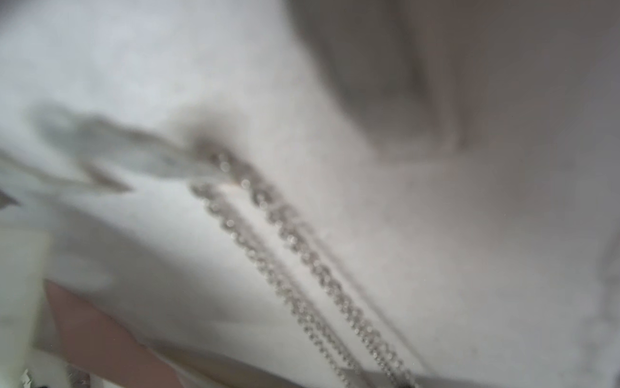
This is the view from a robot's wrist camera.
depth difference (the surface at (367, 299) farther than the surface at (527, 85)): 4.0 cm
the surface at (606, 373) z-depth: 5.7 cm
estimated depth of the surface at (270, 237): 6.7 cm
camera depth of the surface at (608, 346): 5.2 cm
the surface at (74, 119) depth (from camera): 5.4 cm
line length the surface at (257, 306) to the surface at (527, 85): 8.7 cm
camera depth of the surface at (257, 306): 9.8 cm
estimated 3D distance, the surface at (606, 373) to the surface at (608, 346): 1.2 cm
